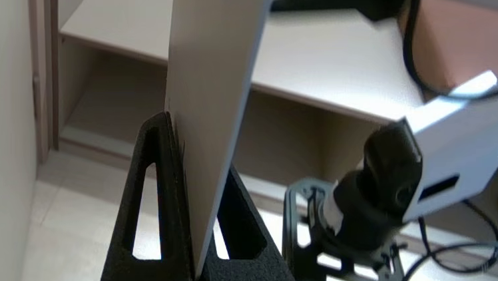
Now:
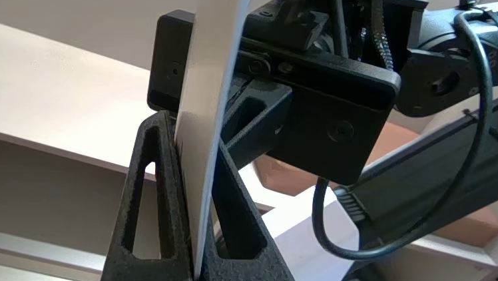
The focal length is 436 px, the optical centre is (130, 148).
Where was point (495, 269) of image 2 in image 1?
out of view
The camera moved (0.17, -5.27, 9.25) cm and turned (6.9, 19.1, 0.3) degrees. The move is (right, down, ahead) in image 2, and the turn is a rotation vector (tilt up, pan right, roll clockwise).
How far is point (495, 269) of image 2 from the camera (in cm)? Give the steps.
Match in image 1: out of view, so can't triangulate
Depth by eye ≈ 107.3 cm
